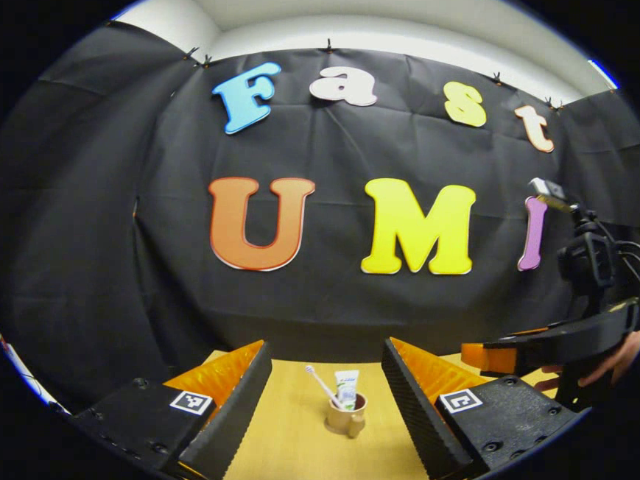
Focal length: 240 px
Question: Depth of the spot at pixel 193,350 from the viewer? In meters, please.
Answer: 0.688 m.

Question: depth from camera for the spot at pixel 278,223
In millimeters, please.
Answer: 675 mm.

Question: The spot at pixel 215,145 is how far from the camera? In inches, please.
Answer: 27.1 in.

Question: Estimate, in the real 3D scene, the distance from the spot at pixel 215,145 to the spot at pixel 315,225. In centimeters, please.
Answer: 48.0 cm.

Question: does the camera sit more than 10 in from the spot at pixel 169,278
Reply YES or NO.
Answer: YES.

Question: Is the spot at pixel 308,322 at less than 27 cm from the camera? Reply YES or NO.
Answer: NO.

